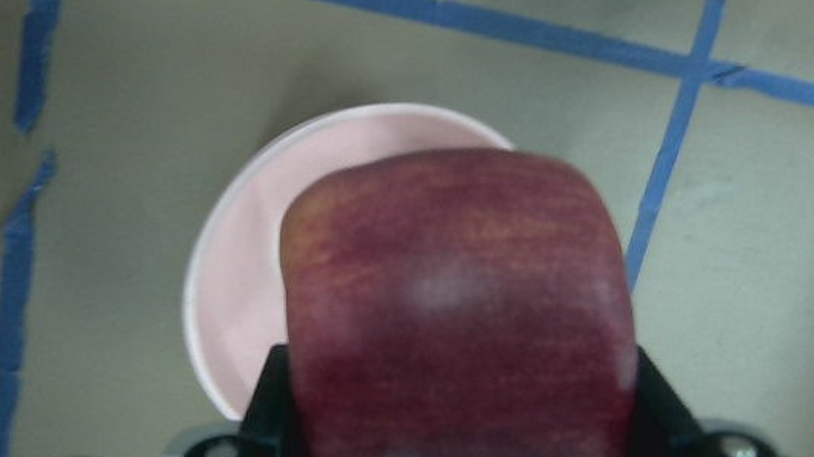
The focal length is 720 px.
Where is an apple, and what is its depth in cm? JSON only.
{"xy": [463, 346], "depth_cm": 12.4}
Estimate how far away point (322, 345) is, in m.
0.12
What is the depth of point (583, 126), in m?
0.29
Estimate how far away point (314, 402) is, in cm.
12.6
